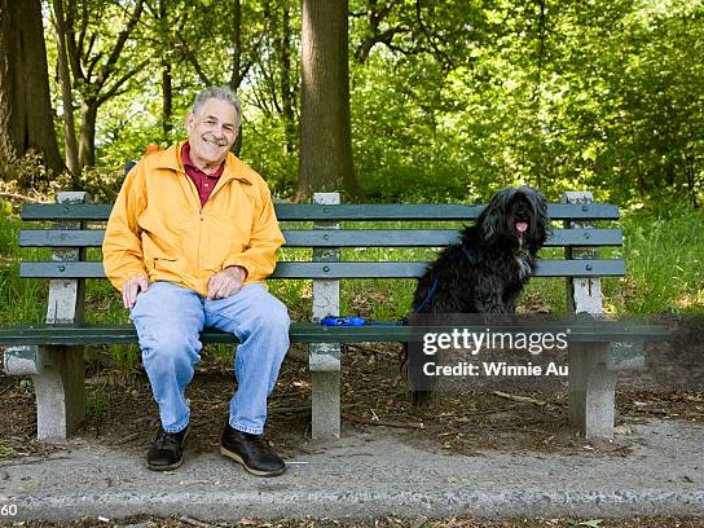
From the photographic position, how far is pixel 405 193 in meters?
13.1

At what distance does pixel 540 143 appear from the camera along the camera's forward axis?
10529mm

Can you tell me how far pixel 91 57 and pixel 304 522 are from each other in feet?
73.8

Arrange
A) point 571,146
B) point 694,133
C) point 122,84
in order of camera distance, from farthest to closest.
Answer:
point 122,84, point 694,133, point 571,146

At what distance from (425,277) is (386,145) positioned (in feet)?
37.2

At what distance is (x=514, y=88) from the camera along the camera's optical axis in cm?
1054

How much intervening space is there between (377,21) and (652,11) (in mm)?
7457

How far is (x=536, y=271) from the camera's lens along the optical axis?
3.93m

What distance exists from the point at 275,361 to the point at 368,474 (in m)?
0.60

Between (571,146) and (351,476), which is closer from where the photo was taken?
(351,476)

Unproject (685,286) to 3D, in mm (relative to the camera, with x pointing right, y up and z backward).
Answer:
(2421, -165, -5733)

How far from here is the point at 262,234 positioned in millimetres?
3645

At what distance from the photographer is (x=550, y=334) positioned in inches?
137

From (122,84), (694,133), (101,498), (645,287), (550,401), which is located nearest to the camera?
(101,498)

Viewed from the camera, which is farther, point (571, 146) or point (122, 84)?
point (122, 84)

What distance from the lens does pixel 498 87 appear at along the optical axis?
35.2 ft

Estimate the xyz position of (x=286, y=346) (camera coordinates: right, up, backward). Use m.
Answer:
(-0.28, -0.35, -3.30)

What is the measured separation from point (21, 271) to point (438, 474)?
221cm

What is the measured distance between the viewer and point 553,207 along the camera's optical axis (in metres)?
4.02

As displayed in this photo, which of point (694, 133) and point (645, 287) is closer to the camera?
point (645, 287)

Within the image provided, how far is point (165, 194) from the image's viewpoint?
349 cm

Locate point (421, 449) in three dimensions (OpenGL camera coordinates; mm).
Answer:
(310, -833, -3515)

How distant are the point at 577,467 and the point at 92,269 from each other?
242 centimetres
